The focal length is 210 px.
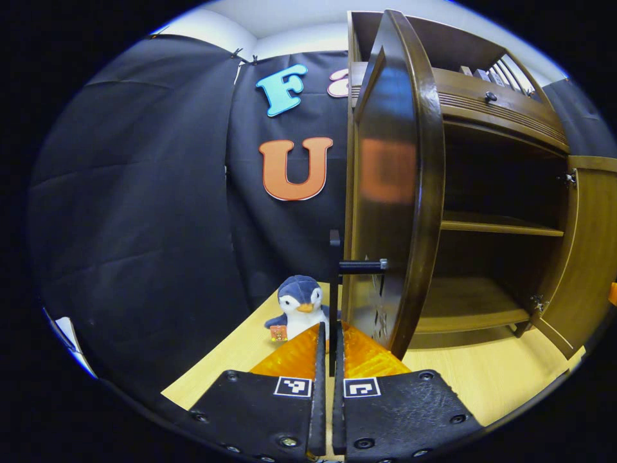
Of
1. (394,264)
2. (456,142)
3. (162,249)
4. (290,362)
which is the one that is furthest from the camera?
(162,249)

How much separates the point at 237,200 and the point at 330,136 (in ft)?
1.553

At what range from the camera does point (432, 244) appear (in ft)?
0.272

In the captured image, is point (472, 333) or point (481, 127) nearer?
point (481, 127)

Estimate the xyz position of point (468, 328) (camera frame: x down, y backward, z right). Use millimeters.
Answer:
(264, -319, 362)

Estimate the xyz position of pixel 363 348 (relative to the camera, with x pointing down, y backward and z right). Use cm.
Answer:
(7.6, -9.7, 2.9)

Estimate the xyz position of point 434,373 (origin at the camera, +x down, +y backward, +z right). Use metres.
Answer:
(0.068, -0.053, 0.049)

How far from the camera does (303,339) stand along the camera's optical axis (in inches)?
4.40

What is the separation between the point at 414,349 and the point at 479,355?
18.5 centimetres

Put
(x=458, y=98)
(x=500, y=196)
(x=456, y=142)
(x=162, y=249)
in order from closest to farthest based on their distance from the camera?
(x=458, y=98), (x=456, y=142), (x=500, y=196), (x=162, y=249)

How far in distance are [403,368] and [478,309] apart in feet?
1.737

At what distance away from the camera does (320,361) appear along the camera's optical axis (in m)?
0.085

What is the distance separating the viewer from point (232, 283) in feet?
2.639

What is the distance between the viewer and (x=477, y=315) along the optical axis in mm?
350

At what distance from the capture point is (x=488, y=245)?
1.668 ft

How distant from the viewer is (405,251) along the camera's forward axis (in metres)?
0.094

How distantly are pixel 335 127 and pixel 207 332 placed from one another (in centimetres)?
106.4

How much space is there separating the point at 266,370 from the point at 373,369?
5.1 cm

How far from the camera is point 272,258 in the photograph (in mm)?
888

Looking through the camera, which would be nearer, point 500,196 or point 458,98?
point 458,98

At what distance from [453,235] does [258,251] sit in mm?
778

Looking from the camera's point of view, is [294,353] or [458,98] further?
[458,98]

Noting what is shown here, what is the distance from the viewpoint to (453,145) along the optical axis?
0.374 m
